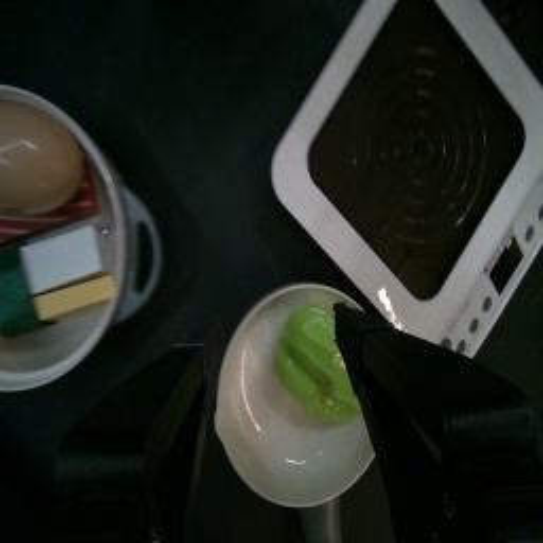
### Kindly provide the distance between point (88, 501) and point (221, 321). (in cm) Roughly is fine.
About 17 centimeters.

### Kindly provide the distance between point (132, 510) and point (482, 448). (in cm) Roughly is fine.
About 7 centimeters.

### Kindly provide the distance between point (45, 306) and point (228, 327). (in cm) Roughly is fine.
About 11 centimeters.

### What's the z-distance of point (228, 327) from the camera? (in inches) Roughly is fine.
The depth is 9 inches.

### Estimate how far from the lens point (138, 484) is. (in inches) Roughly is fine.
Point (138, 484) sits about 3 inches away.

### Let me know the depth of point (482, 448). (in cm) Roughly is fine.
That's 7 centimeters.

